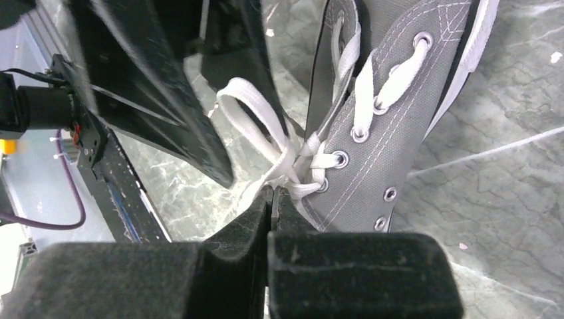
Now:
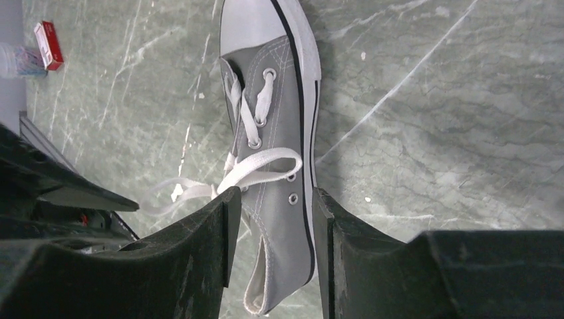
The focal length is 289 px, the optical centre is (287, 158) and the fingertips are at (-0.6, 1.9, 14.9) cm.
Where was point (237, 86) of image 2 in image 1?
[356, 43]
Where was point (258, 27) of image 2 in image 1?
out of view
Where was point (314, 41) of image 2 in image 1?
[495, 11]
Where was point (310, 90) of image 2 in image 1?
[457, 84]
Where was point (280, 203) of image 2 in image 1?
[362, 224]
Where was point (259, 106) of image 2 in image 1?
[389, 84]
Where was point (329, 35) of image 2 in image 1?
[510, 9]
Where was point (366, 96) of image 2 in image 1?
[530, 117]
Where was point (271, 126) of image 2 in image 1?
[393, 119]
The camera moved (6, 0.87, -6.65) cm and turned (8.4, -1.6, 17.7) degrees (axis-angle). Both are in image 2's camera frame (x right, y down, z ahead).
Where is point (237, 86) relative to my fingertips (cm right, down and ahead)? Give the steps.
In image 1: (356, 43)
Lens distortion: small
Without the rotation = (356, 43) rotated by (-8.4, 1.6, -17.7) degrees = (330, 73)
Parallax in x = 330 − 237 = 93 px
Pixels from centre = 330 − 287 = 43 px
Depth = (focal length × move right − pixels from centre × move ahead) ÷ parallax = (289 × 6 − 43 × (-6.65)) ÷ 93 = (1734 − (-285.95)) ÷ 93 = 2019.95 ÷ 93 = 21.7 cm
Right of the camera = (x − centre x) × depth ÷ focal length = (237 − 287) × 21.7 ÷ 289 = -3.8 cm
Down from the camera = (y − centre y) × depth ÷ focal length = (86 − 158) × 21.7 ÷ 289 = -5.4 cm
From the fingertips = (right, down, depth) − fingertips = (-3.8, -5.4, 21.7) − (-0.6, 1.9, 14.9) = (-3.2, -7.3, 6.8) cm
Between the fingers? no
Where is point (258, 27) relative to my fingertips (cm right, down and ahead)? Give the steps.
In image 1: out of view, so can't triangulate
Depth ≈ 20.4 cm
Right of the camera = (x − centre x) × depth ÷ focal length = (258 − 287) × 20.4 ÷ 289 = -2.0 cm
Down from the camera = (y − centre y) × depth ÷ focal length = (27 − 158) × 20.4 ÷ 289 = -9.2 cm
From the fingertips = (right, down, depth) − fingertips = (-2.0, -9.2, 20.4) − (-0.6, 1.9, 14.9) = (-1.4, -11.1, 5.5) cm
Between the fingers? no
